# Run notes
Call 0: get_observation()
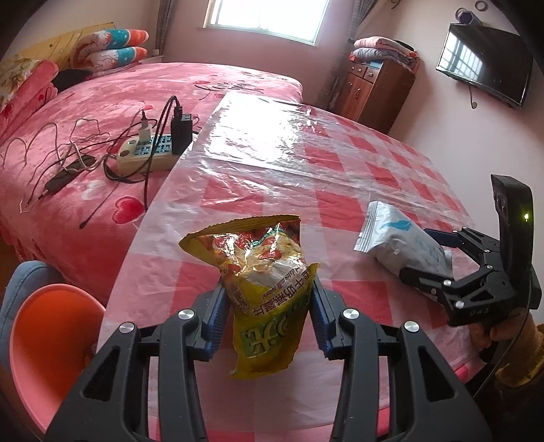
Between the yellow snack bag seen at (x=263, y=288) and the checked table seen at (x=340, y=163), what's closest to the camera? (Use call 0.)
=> yellow snack bag
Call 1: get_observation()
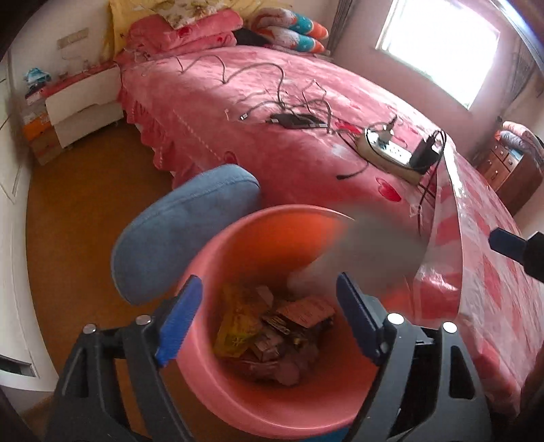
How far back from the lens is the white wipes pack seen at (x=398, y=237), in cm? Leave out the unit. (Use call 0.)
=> 16.9
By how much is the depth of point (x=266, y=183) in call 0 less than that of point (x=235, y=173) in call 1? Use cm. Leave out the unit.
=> 6.5
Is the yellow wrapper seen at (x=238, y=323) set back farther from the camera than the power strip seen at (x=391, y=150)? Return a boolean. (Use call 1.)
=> False
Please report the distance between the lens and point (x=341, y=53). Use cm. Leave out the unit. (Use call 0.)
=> 177.2
